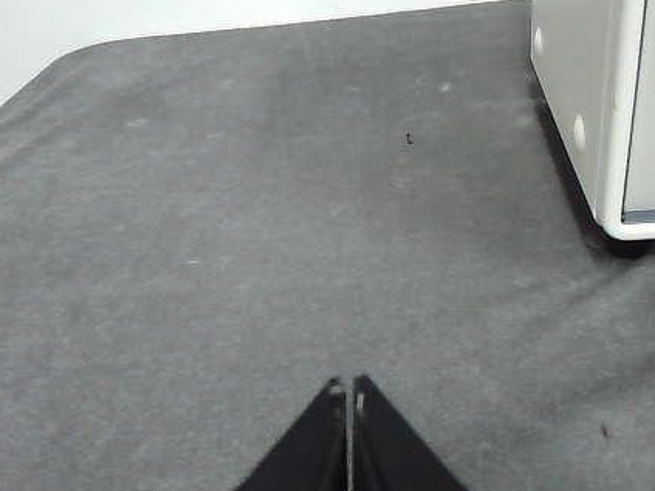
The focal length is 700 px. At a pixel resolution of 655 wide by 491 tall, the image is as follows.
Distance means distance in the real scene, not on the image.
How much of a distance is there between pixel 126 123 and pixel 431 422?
37.6 cm

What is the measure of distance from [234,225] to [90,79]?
12.71 inches

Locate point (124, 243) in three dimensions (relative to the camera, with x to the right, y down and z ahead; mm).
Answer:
(-114, -1, 399)

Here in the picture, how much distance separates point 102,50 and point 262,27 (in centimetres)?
16.2

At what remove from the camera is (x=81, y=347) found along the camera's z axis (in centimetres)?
32.9

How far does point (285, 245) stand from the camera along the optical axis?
375mm

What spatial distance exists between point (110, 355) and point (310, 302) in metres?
0.09

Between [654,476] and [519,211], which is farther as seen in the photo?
[519,211]

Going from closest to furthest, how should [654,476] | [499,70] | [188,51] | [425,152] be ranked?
[654,476]
[425,152]
[499,70]
[188,51]

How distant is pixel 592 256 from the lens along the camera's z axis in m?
0.33

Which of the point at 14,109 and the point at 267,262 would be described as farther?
the point at 14,109

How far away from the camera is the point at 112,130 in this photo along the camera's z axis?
533mm

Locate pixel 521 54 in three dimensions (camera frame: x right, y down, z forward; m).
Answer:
(0.152, -0.149, 0.544)

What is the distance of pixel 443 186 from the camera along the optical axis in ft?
1.32

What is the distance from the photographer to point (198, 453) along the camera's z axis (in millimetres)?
268

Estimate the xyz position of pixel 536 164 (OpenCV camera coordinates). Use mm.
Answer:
(122, -47, 406)

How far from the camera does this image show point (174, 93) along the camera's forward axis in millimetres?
581

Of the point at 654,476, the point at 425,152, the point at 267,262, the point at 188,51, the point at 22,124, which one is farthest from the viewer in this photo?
the point at 188,51

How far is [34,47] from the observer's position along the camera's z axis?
71.9cm

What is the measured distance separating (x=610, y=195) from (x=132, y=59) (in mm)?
512

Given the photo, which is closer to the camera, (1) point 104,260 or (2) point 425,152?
(1) point 104,260

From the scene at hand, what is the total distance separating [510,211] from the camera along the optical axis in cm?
37.1

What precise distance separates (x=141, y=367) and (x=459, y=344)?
13.8 cm
